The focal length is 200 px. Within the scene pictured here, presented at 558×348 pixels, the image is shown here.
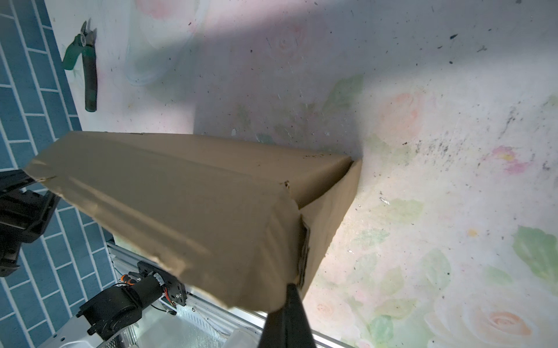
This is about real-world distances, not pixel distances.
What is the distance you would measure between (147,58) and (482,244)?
0.553m

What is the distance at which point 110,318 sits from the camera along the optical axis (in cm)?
40.7

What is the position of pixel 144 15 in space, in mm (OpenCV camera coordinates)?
(-244, -273, 343)

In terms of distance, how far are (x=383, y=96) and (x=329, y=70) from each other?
2.55 inches

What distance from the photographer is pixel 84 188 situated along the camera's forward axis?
13.6 cm

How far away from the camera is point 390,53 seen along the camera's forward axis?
19.5cm

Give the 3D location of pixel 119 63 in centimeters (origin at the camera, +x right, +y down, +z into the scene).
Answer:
(-34.3, -23.2, 40.9)

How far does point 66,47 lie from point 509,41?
2.523 ft

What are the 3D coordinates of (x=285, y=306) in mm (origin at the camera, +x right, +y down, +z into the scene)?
(1, 45, 76)

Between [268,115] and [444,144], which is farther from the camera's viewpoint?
[268,115]

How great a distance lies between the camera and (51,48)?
21.82 inches

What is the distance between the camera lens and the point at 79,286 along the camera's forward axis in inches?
24.78

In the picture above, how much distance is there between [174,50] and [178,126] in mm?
117

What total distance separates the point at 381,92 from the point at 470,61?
0.070m

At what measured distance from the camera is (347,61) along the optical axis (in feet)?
0.700

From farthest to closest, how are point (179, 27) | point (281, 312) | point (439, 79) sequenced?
point (179, 27) → point (439, 79) → point (281, 312)

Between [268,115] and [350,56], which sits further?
[268,115]

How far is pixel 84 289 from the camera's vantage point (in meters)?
0.641

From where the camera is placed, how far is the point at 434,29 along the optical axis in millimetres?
176

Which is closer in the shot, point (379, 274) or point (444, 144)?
point (444, 144)

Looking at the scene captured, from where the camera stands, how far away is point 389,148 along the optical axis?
21.4 centimetres

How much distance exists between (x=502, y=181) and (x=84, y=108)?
2.740ft

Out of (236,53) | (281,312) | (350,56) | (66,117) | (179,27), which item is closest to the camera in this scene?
(281,312)
